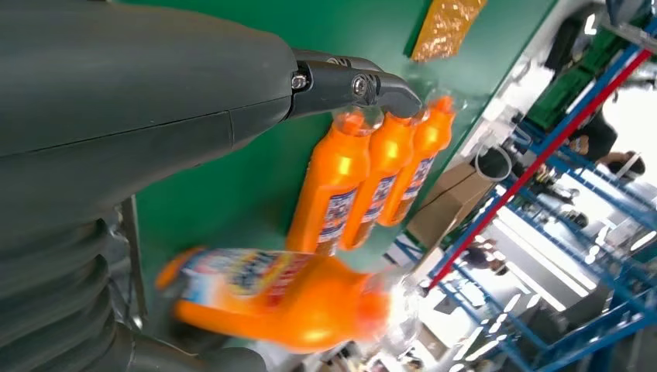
**How far away from the viewer does the spot at (342, 129) sit?**
Around 15.5 inches

